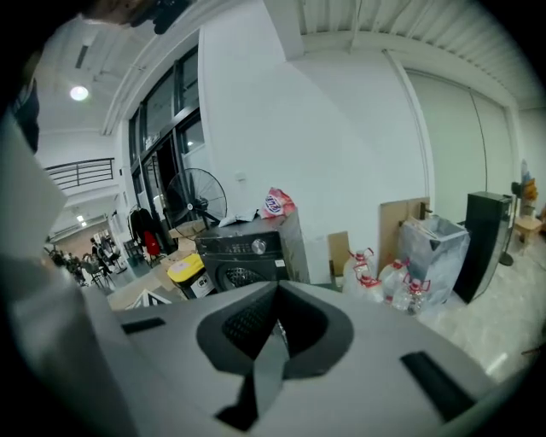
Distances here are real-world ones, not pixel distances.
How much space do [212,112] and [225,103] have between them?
0.221 m

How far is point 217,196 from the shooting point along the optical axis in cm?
127.8

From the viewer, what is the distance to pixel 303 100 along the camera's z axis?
986 millimetres

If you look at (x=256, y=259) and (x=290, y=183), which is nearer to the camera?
(x=256, y=259)

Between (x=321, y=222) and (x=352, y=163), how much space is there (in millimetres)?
646

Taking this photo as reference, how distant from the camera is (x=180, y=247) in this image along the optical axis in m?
1.729

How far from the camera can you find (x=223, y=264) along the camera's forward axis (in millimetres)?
694

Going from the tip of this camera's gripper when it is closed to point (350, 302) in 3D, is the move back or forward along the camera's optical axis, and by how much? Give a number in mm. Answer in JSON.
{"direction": "back", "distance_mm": 43}

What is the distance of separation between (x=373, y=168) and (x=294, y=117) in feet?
2.931

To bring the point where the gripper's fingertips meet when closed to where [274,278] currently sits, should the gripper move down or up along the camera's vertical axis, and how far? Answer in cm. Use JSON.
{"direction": "down", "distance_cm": 25.9}

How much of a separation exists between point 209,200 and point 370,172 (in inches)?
65.60

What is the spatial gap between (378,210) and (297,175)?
34.64 inches

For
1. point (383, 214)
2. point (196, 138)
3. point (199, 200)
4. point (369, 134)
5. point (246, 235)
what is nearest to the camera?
point (246, 235)

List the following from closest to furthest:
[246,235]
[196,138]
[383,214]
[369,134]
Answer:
[246,235] < [369,134] < [383,214] < [196,138]

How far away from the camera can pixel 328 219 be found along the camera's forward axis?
1233 millimetres

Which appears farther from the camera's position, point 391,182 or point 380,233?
point 380,233

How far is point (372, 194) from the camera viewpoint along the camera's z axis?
105.1 centimetres

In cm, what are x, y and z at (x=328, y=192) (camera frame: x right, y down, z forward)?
(50.4, -23.3, 116.9)

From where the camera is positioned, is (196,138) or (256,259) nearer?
(256,259)

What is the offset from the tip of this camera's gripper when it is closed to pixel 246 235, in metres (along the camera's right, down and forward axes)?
(-0.135, 0.034, 0.484)

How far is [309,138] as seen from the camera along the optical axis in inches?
42.71

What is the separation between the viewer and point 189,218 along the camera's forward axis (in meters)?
2.015

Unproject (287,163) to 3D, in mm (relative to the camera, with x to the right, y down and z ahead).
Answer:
(106, -524, 1206)

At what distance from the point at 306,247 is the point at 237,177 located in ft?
3.457

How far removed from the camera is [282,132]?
1.132 metres

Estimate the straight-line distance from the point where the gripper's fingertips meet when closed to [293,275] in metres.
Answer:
0.589

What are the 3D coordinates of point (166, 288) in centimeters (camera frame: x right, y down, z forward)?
(-173.7, 113.3, 151.1)
